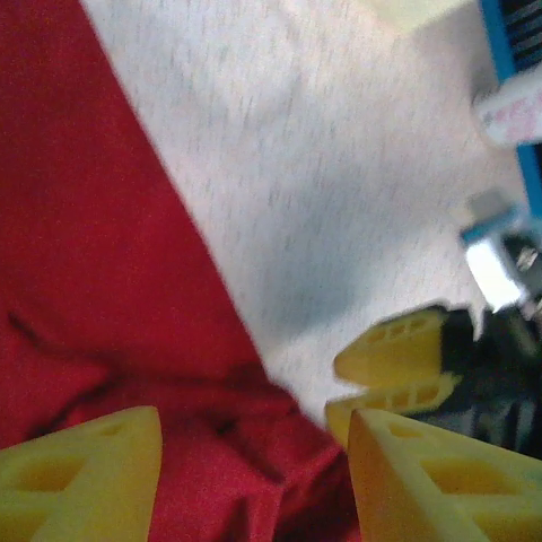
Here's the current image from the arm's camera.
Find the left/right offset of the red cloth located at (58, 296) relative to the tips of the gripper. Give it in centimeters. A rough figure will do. Approximately 9 cm to the left.
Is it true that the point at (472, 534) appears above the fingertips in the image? No.
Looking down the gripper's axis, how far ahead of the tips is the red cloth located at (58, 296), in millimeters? I'd say 97 mm.
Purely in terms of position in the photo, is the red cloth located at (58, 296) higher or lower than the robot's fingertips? The red cloth located at (58, 296) is higher in the photo.
